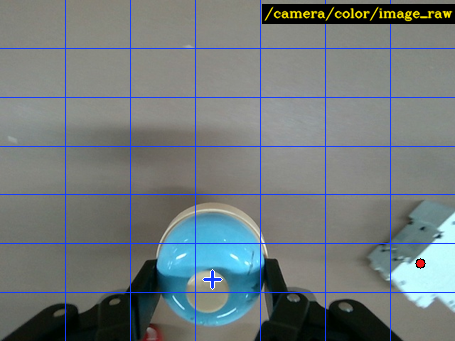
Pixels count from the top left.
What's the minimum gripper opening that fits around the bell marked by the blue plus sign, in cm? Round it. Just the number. 5
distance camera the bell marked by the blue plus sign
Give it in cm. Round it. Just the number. 13
